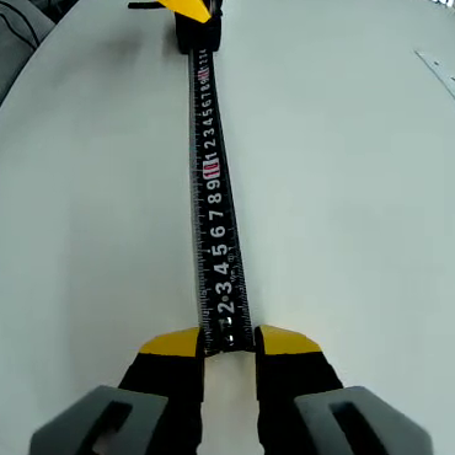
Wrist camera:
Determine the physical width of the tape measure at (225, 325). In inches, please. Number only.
0.9

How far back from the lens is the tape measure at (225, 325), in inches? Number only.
4.4

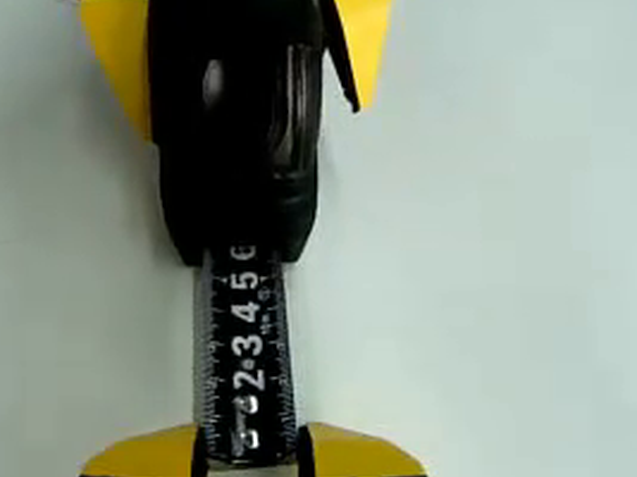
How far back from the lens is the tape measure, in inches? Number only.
4.6

